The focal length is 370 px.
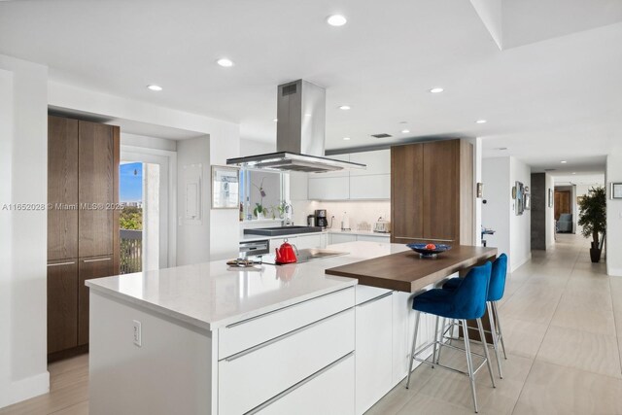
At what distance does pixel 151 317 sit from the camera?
182 cm

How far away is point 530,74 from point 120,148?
388cm

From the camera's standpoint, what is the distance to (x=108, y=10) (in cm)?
198

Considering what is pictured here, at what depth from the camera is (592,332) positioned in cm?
399

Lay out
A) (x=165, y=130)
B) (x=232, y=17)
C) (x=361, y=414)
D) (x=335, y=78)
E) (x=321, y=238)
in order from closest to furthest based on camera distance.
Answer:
(x=232, y=17) < (x=361, y=414) < (x=335, y=78) < (x=165, y=130) < (x=321, y=238)

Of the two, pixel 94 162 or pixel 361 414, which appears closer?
pixel 361 414

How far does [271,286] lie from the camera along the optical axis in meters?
2.13

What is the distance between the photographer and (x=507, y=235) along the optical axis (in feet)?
24.5

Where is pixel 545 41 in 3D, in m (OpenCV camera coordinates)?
(1.50, -1.06, 2.37)

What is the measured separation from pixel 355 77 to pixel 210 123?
6.99 ft

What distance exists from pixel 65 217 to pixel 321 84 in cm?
252

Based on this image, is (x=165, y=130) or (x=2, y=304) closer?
(x=2, y=304)

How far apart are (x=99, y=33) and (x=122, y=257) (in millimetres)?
2767

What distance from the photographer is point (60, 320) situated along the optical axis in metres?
3.26

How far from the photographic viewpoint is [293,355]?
1886 mm

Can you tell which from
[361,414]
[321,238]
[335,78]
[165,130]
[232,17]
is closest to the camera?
[232,17]

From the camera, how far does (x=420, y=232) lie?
5.59 m

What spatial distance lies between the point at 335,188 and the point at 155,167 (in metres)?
3.16

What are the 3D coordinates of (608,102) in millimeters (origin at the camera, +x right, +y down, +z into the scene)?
(2978, -1049, 3705)

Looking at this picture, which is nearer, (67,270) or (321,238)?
(67,270)

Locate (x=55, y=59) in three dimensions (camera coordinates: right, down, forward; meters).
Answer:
(-1.83, -1.06, 2.65)

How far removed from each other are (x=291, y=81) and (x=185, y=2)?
1.27 metres

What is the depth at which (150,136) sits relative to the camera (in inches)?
178
